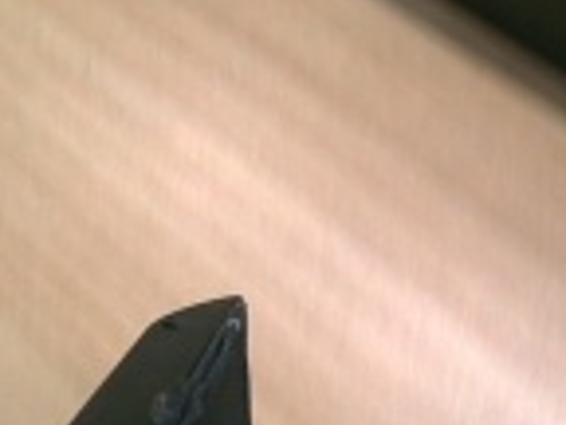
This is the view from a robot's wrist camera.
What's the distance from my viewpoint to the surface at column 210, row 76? 19.2 cm
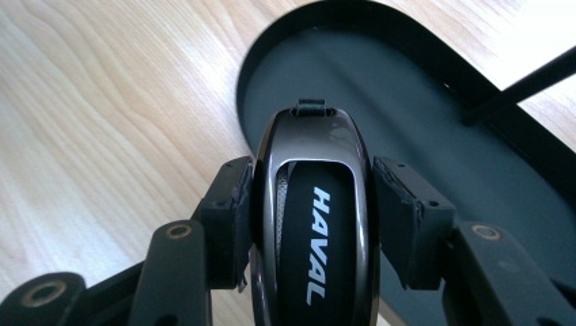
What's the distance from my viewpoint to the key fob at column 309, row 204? 8.7 cm
